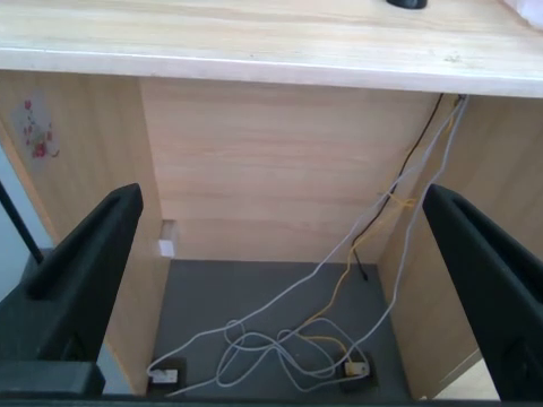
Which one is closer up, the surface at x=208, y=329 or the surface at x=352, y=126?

The surface at x=352, y=126

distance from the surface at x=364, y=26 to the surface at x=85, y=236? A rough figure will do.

0.39 metres

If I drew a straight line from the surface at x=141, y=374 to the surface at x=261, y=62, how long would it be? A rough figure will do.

0.91 metres

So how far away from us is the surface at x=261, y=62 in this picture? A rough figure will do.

0.32 metres

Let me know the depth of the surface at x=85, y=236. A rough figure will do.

0.10 metres

